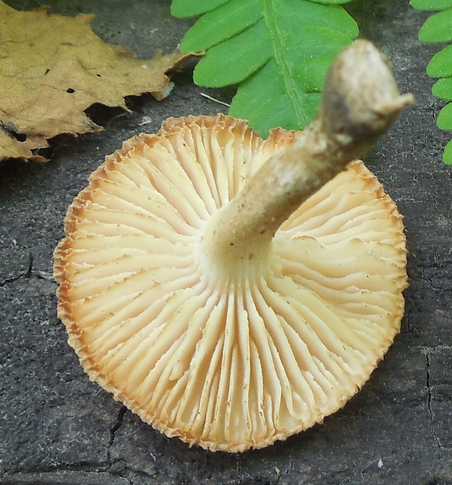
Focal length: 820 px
| the mushroom at 240,267 real width (metres) | 0.05 |
| camera depth of the central stem attachment at 307,160 (metres) | 0.09 |
| depth at the mushroom at 240,267 (metres) | 0.11 |
